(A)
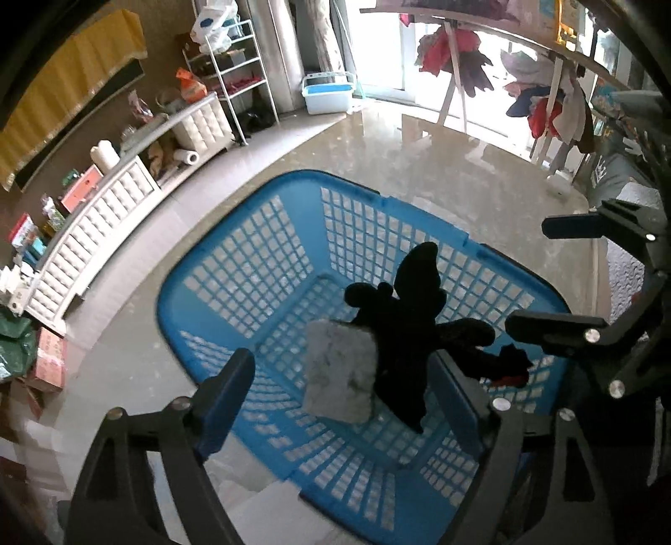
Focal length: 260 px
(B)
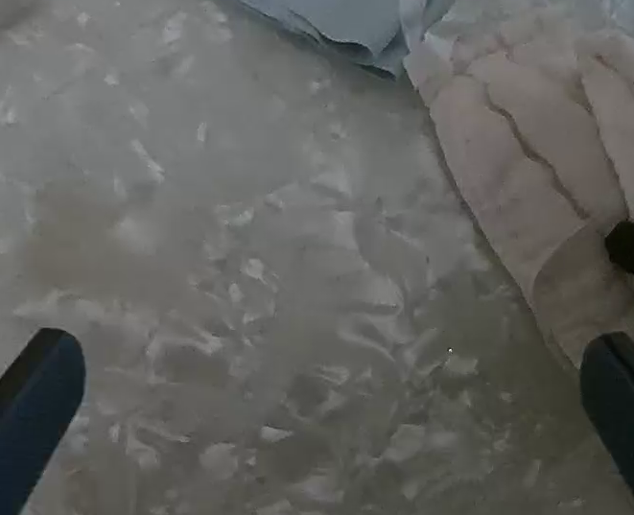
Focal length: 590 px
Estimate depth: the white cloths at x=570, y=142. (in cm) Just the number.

17.1

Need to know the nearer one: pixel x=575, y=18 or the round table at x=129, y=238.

round table at x=129, y=238

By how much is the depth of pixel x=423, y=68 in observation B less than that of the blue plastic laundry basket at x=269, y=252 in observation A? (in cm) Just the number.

4.3

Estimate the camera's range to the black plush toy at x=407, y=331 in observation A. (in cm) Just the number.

19.2

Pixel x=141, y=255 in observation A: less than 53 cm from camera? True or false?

false

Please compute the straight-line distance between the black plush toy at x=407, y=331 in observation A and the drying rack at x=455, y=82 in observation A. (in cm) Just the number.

84.7

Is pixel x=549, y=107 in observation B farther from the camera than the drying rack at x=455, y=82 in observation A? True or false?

false

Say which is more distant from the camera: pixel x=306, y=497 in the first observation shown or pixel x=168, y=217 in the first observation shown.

pixel x=168, y=217 in the first observation shown

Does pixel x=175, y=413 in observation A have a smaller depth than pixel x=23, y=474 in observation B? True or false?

true

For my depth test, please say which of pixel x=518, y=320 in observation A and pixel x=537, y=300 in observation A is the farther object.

pixel x=537, y=300 in observation A

